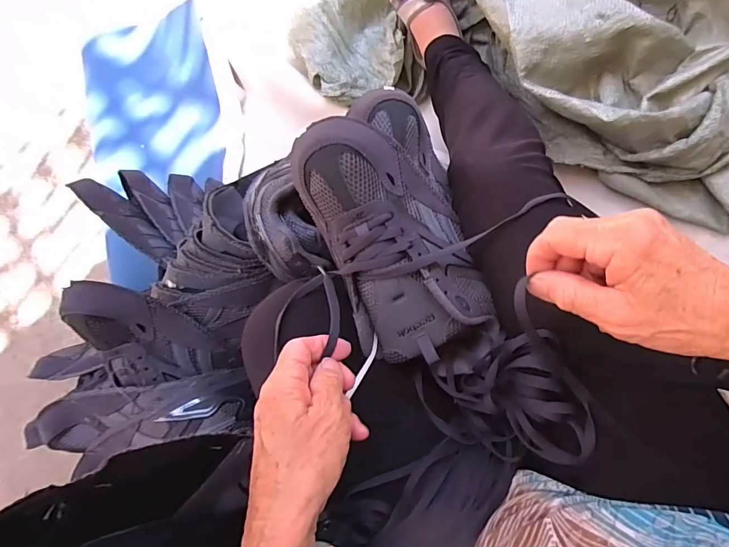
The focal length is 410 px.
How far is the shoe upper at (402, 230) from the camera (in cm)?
34.5
